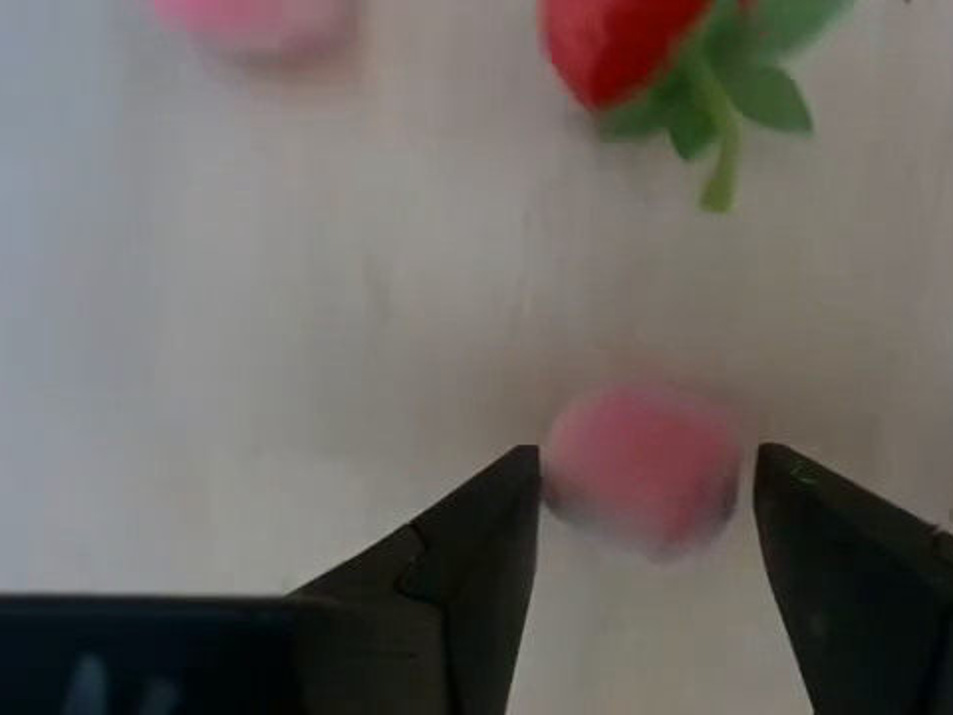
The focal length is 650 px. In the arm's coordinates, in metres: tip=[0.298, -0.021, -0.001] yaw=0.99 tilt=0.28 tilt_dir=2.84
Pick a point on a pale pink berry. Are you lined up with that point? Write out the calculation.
Pale pink berry: at (642, 461)
Where the gripper would land: (632, 476)
Error right in the picture ≈ 0.002 m
Error up in the picture ≈ 0.002 m
Picture right, in the arm's axes = (cos(yaw), sin(yaw)) = (cos(0.99), sin(0.99)) = (0.549, 0.836)
Picture up, in the arm's axes = (-sin(yaw), cos(yaw)) = (-0.836, 0.549)
Move = error right * picture right + error up * picture up = 0.002 * (0.549, 0.836) + 0.002 * (-0.836, 0.549) = (-0.001, 0.003) m
Target = tip + move = (0.298, -0.021) + (-0.001, 0.003) = (0.297, -0.018) m
Distance to move = sqrt((-0.001)^2 + 0.003^2) = 0.003 m
Lined up (within 0.02 m)? 0.003 < 0.02, so yes
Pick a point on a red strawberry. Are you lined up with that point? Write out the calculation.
Red strawberry: at (616, 40)
Where the gripper would land: (632, 476)
Error right in the picture ≈ -0.003 m
Error up in the picture ≈ 0.064 m
Picture right, in the arm's axes = (cos(yaw), sin(yaw)) = (cos(0.99), sin(0.99)) = (0.549, 0.836)
Picture up, in the arm's axes = (-sin(yaw), cos(yaw)) = (-0.836, 0.549)
Move = error right * picture right + error up * picture up = -0.003 * (0.549, 0.836) + 0.064 * (-0.836, 0.549) = (-0.055, 0.033) m
Target = tip + move = (0.298, -0.021) + (-0.055, 0.033) = (0.243, 0.012) m
Distance to move = sqrt((-0.055)^2 + 0.033^2) = 0.064 m
Lined up (within 0.02 m)? 0.064 >= 0.02, so no
